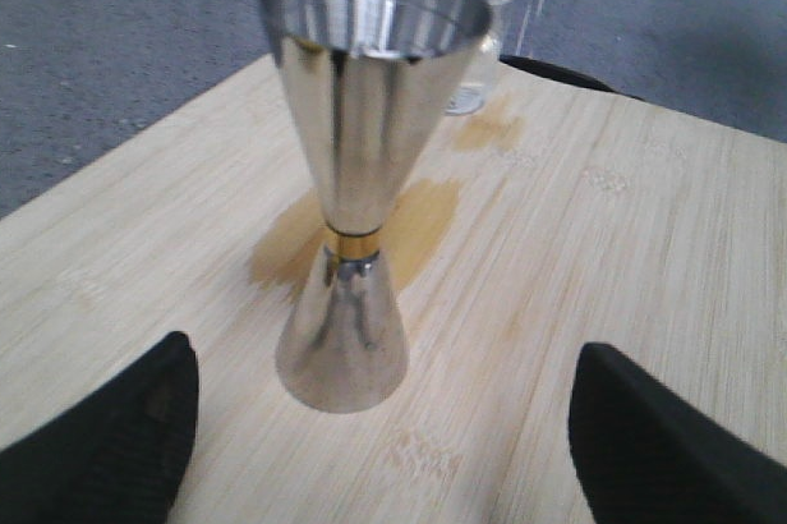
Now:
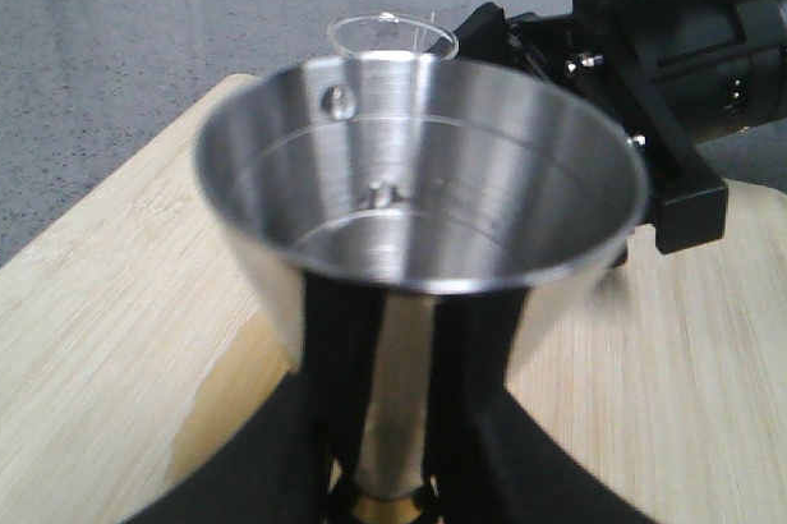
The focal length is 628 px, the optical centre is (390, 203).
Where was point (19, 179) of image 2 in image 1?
[167, 75]
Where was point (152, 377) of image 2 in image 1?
[245, 207]
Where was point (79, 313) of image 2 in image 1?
[201, 161]
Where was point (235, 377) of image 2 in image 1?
[302, 217]
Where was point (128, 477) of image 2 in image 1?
[222, 260]
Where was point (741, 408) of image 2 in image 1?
[700, 300]
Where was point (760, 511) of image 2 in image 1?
[687, 366]
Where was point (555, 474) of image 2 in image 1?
on the gripper
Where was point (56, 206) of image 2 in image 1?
[191, 97]
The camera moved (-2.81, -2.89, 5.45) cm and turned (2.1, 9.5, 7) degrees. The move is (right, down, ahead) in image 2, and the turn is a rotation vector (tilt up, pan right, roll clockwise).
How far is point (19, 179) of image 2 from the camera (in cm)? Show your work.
Same point in image 1: (167, 75)
Lens distortion: small
Corrected for the turn = (167, 75) rotated by (-2.1, -9.5, -7) degrees = (29, 126)
Shift in y = 126 - 179 = -53 px
Pixels from centre = 126 - 203 = -77 px
Depth = (focal length × move down - pixels from centre × move ahead) / shift = (628 × (-2.89) - (-77) × 5.45) / (-53) = (-1814.92 - (-419.65)) / (-53) = -1395.27 / (-53) = 26.3 cm
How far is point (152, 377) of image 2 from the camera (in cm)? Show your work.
Same point in image 1: (245, 207)
Lens distortion: small
Corrected for the turn = (245, 207) rotated by (-2.1, -9.5, -7) degrees = (133, 256)
Shift in y = 256 - 377 = -121 px
Pixels from centre = 256 - 203 = 53 px
Depth = (focal length × move down - pixels from centre × move ahead) / shift = (628 × (-2.89) - 53 × 5.45) / (-121) = (-1814.92 - 288.85) / (-121) = -2103.77 / (-121) = 17.4 cm
